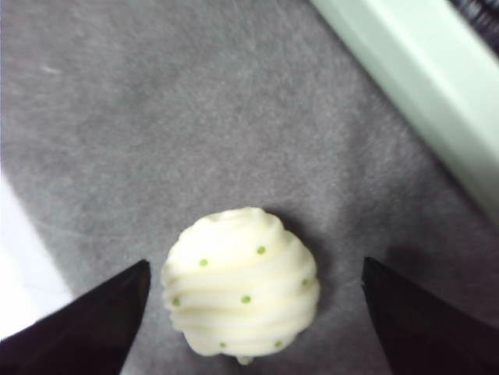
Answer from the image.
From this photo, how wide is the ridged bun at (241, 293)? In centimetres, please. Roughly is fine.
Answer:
5 centimetres
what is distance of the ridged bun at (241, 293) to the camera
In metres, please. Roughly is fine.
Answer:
0.11 metres
